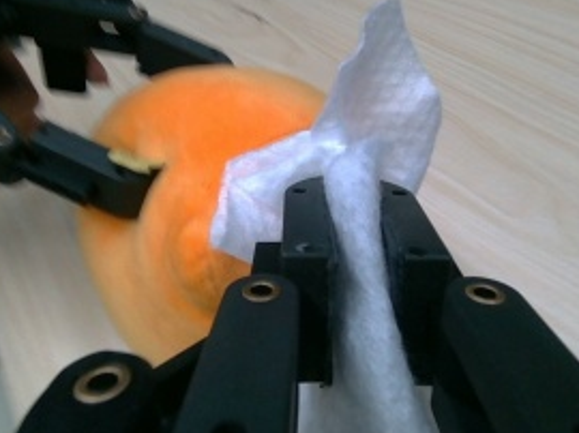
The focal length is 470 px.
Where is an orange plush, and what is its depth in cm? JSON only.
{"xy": [209, 112], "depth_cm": 13.5}
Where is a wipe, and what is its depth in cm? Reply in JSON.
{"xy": [365, 144], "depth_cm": 11.5}
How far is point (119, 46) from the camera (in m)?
0.185
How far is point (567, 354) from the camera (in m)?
0.055
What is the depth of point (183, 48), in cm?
17.8
